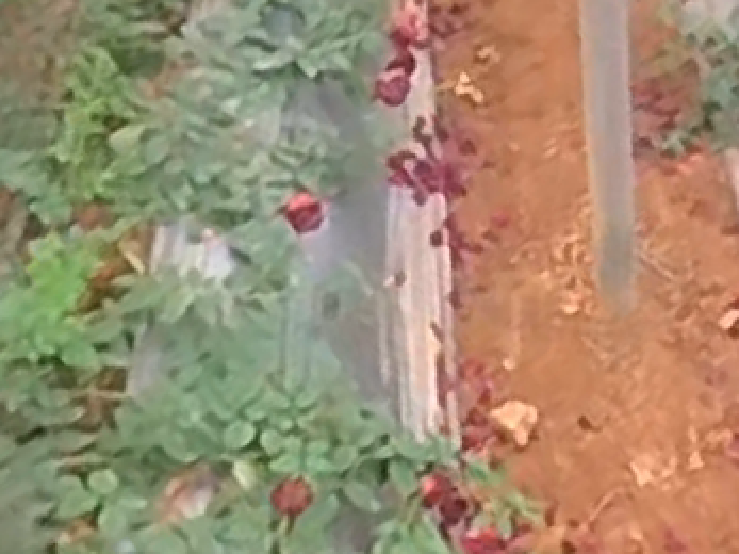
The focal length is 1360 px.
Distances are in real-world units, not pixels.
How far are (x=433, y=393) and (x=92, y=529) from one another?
59.0 centimetres

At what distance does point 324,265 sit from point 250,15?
615 mm

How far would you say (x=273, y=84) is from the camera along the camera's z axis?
203.8 centimetres

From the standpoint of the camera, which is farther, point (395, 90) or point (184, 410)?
point (395, 90)

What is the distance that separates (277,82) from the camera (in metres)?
2.05

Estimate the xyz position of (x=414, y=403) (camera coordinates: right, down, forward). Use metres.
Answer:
(0.061, 0.171, 1.841)

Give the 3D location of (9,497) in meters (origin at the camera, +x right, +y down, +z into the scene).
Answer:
(-0.348, 0.215, 1.369)

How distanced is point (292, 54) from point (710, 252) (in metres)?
0.73

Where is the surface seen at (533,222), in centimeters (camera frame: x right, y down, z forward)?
(26.0, -8.6, 213.9)

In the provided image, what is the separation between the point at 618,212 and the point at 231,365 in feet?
1.92

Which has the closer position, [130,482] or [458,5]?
[130,482]

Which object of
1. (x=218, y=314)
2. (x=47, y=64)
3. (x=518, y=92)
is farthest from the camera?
(x=518, y=92)

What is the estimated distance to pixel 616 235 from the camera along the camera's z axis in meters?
1.88

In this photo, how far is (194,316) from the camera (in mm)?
1657

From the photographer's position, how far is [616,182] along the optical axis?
5.965 feet

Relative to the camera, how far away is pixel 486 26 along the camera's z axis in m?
2.64

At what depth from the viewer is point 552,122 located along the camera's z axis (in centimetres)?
236.5

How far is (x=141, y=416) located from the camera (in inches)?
59.86

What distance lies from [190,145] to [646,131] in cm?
86.3

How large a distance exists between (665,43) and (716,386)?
734mm

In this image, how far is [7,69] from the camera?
178.8cm

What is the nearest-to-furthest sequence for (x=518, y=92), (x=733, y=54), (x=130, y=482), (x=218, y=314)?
(x=130, y=482), (x=218, y=314), (x=733, y=54), (x=518, y=92)
